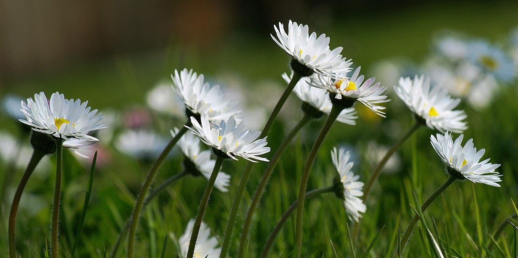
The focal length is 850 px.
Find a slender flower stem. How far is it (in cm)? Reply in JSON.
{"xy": [423, 208], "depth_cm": 24.1}
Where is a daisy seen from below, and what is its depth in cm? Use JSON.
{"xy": [230, 139], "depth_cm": 22.4}
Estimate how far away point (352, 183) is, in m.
0.262
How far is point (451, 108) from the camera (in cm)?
28.8
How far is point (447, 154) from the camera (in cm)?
24.0
